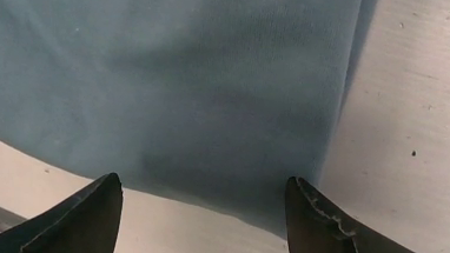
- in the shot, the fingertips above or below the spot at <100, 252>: above
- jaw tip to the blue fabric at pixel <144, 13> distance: 6.5 cm
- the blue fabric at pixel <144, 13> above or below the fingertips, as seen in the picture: above
